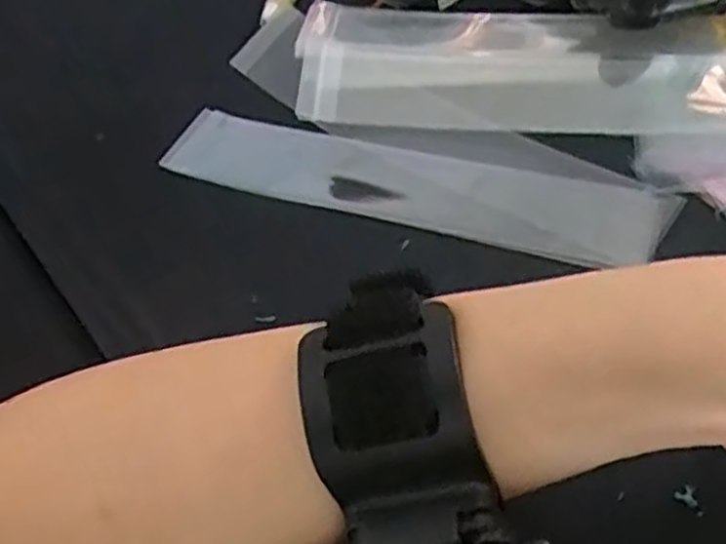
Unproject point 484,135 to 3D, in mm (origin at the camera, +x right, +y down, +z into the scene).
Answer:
(51, -58, 321)

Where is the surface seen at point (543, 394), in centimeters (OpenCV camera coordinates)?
(3.6, 2.5, 15.4)

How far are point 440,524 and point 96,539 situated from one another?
8.1cm

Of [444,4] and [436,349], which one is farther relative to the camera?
[444,4]

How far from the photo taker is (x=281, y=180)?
30.2 cm

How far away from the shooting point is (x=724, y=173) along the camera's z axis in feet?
0.94

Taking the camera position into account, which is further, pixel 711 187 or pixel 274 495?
pixel 711 187

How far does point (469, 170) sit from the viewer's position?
1.003ft

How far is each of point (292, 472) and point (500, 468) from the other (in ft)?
0.15

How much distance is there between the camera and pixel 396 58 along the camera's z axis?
0.34 m

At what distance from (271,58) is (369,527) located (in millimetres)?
229

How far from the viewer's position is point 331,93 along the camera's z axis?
328mm

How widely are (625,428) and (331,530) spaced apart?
0.232 feet

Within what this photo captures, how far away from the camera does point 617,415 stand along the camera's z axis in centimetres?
15.5

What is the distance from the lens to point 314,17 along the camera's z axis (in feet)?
1.14

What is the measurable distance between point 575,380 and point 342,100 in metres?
0.21

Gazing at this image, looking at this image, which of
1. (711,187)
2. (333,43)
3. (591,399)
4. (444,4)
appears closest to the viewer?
(591,399)

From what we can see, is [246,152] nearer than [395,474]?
No

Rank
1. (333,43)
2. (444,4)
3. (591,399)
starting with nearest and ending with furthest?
(591,399), (333,43), (444,4)

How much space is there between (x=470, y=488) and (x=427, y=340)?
34 millimetres

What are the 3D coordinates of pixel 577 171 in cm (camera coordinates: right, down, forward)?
(8.4, -3.9, 29.8)

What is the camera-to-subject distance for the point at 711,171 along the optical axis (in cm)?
28.8

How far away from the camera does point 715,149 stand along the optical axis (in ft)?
0.97
